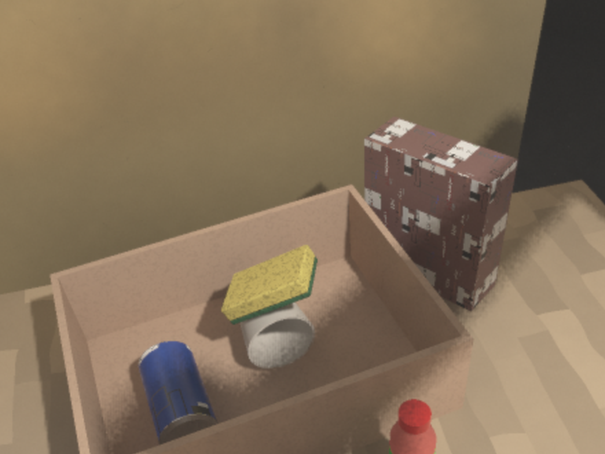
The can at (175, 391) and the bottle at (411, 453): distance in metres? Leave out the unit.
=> 0.266
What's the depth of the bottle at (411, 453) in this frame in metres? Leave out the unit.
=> 0.605
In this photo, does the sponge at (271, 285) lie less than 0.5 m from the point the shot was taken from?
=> no
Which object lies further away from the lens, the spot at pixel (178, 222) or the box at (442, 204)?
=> spot at pixel (178, 222)
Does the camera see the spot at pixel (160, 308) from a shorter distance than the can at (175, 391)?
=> no
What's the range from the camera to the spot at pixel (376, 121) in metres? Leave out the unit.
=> 1.180
